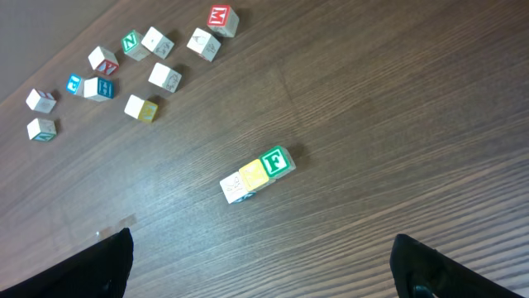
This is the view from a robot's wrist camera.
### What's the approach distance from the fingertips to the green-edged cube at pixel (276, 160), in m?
0.204 m

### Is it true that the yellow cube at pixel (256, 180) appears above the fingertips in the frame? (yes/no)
yes

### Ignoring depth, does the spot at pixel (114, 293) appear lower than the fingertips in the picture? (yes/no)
yes

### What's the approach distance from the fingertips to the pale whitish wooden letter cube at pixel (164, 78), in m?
0.322 m

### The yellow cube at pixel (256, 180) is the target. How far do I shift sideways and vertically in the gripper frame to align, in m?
0.008 m to the left; 0.094 m down

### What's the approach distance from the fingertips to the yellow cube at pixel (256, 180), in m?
0.199 m

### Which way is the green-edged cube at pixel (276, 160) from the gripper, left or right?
right

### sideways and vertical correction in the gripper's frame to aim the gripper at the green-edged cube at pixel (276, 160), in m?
0.015 m to the right; 0.070 m down

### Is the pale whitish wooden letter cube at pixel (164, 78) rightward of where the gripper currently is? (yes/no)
no

